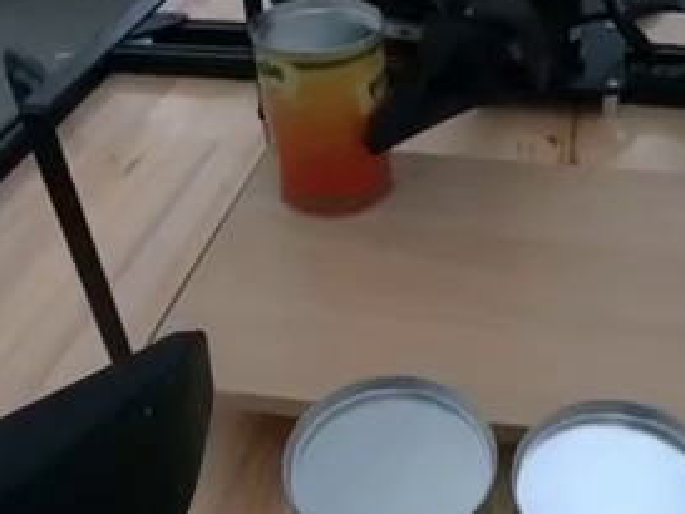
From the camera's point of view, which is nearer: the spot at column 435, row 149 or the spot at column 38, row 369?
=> spot at column 38, row 369
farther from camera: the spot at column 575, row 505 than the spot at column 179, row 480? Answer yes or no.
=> Yes
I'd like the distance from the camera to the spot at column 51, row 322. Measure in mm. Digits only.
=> 475
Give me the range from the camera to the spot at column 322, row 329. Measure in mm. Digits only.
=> 382
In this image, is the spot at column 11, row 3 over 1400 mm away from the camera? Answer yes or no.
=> Yes
